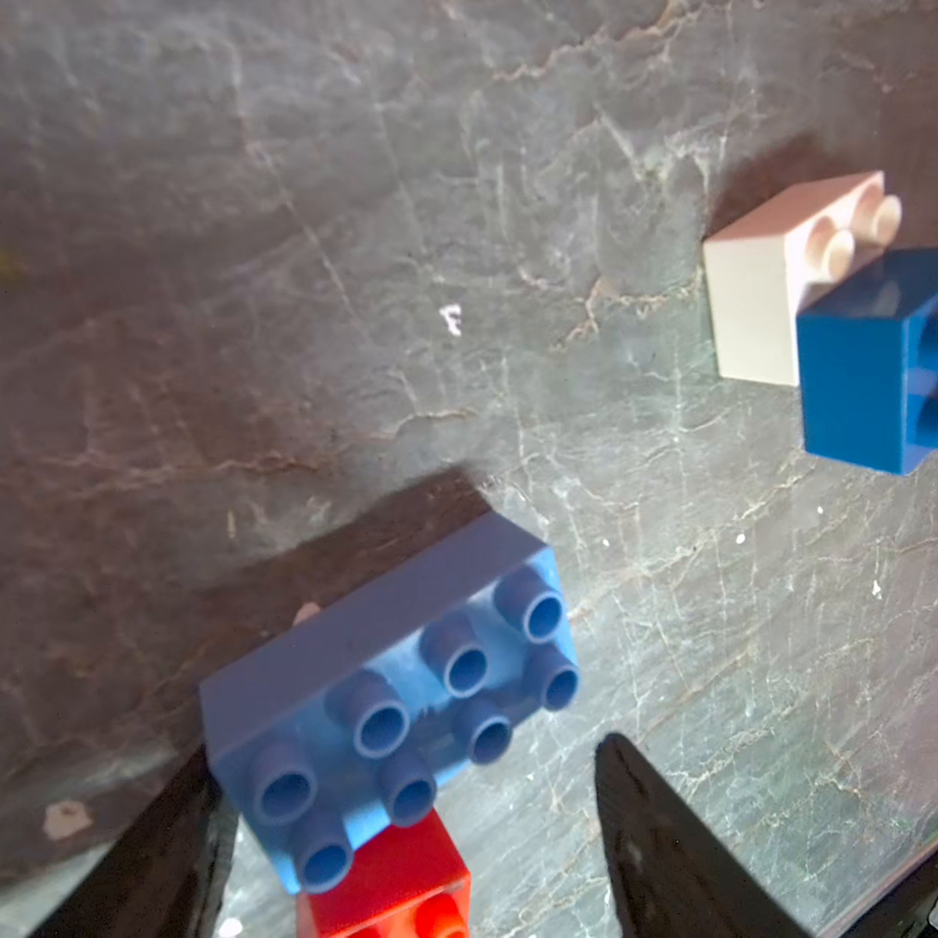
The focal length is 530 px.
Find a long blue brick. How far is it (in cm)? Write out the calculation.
Position in the image: (897, 340)
Endpoints: (906, 249), (919, 463)
Size in pixels = √((919 - 906)² + (463 - 249)²) = 214 px
True size ≈ 4.2 cm
Distance = focal length · true size / size in pixels = 530 · 4.2 / 214 = 10.4 cm
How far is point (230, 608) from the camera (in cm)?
9.2
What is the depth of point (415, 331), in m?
0.094
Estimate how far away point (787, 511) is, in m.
0.160
